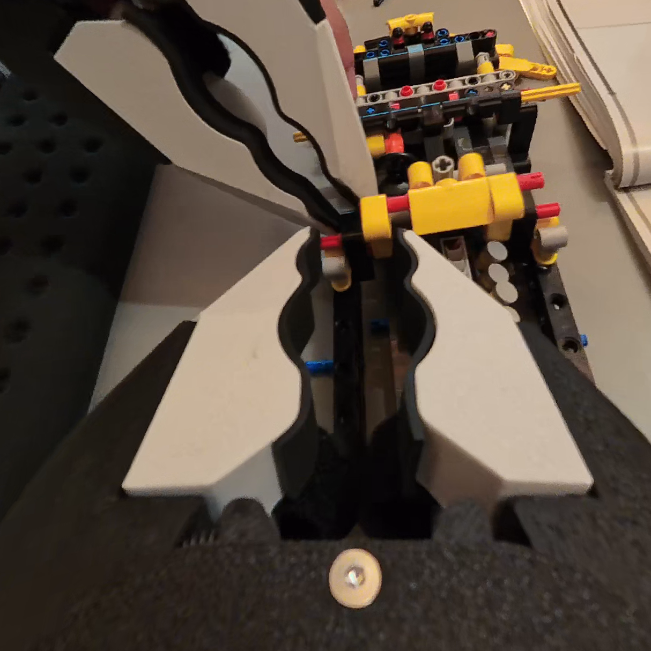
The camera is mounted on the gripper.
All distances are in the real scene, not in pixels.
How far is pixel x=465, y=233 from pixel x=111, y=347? approx 16.3 cm
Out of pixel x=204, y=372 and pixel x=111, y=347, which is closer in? Should be pixel x=204, y=372.
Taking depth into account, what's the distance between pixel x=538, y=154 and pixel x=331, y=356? 14.3 cm
